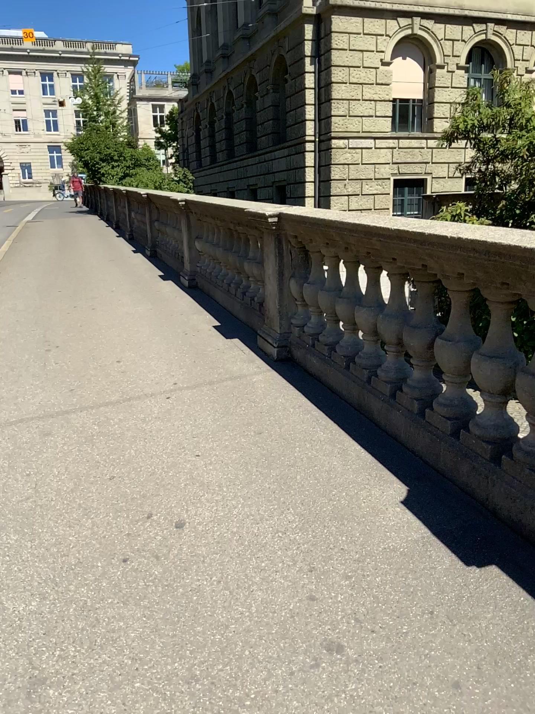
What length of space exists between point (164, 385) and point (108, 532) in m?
1.70

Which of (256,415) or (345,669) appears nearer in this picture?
(345,669)

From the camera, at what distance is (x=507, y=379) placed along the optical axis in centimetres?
229

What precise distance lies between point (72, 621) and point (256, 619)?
0.58 metres

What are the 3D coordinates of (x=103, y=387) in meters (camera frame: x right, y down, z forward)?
(-1.09, 0.22, 3.92)

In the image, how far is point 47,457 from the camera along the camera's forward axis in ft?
9.84

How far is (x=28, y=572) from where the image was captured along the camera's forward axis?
2.13m

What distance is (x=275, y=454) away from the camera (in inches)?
114

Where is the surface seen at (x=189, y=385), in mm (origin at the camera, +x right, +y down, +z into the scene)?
(-524, 198, 3930)

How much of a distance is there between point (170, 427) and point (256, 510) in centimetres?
102

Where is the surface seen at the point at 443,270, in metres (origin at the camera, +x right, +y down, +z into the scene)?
(0.72, -0.35, 2.44)

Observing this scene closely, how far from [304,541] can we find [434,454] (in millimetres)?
745

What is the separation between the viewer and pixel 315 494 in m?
2.54

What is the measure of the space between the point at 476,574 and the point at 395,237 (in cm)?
143

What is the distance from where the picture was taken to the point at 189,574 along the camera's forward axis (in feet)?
6.77

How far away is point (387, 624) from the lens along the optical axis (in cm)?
179

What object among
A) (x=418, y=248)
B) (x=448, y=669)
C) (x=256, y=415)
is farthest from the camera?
(x=256, y=415)

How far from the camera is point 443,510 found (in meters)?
2.35

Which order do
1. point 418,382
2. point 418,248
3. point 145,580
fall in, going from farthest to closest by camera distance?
point 418,382 → point 418,248 → point 145,580

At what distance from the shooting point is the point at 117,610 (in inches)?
75.0

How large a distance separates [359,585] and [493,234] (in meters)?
1.29

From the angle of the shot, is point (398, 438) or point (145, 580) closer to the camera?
point (145, 580)

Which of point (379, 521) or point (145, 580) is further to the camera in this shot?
point (379, 521)
